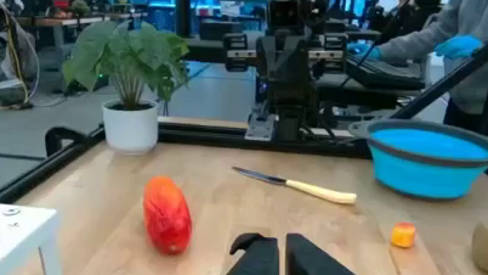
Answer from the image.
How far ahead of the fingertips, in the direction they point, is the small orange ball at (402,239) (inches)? 12.4
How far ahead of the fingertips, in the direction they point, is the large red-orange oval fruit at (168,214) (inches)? 11.3
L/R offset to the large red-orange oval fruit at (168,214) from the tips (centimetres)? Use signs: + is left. 9.1
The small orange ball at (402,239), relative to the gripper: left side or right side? right
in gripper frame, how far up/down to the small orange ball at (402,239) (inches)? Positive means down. 6.7
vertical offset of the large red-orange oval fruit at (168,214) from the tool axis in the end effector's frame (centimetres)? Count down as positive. 12.7
